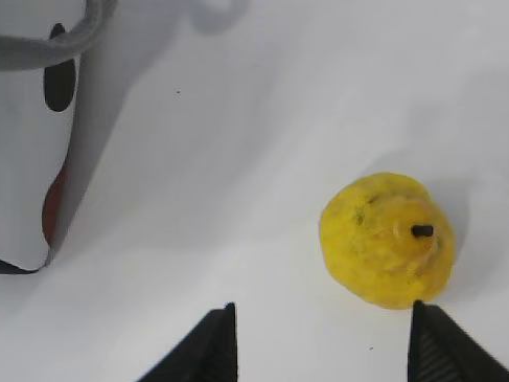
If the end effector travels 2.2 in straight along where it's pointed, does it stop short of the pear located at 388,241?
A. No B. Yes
B
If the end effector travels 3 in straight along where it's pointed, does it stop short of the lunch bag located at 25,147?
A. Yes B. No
A
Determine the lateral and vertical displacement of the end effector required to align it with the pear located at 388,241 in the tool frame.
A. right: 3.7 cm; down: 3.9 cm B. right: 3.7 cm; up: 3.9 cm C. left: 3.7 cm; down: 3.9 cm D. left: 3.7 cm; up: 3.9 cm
A
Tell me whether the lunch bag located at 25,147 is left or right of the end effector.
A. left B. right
A
